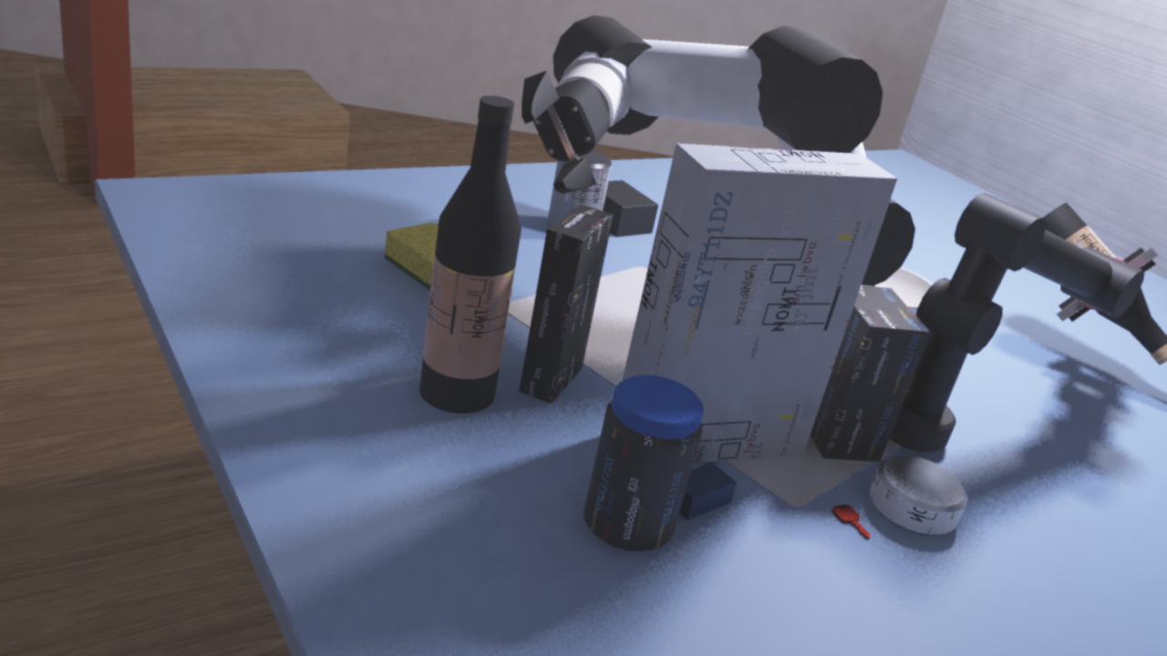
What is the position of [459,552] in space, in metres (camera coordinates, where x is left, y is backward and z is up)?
(0.099, -0.808, -0.180)

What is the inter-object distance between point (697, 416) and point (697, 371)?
11.9cm

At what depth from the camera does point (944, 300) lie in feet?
3.308

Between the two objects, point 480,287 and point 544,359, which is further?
point 544,359

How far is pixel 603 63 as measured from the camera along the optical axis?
111.8 cm

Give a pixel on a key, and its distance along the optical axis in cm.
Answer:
[850,517], 93.7 cm

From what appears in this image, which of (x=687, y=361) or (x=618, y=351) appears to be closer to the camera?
(x=687, y=361)

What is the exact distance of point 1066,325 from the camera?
1435 mm

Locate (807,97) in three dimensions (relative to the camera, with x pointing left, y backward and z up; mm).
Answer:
(-221, -996, 228)

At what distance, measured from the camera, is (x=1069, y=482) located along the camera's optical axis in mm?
1065

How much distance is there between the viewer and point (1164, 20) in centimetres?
163.6

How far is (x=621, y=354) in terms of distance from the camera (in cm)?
113.3

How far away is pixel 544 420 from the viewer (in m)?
0.994

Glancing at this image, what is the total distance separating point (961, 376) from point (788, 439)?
357mm

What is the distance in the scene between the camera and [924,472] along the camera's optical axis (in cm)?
96.7

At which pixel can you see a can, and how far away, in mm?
(918, 496), 930 mm

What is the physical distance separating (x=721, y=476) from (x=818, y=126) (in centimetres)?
37.0

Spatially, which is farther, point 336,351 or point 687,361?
point 336,351

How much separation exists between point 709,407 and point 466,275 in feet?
0.843
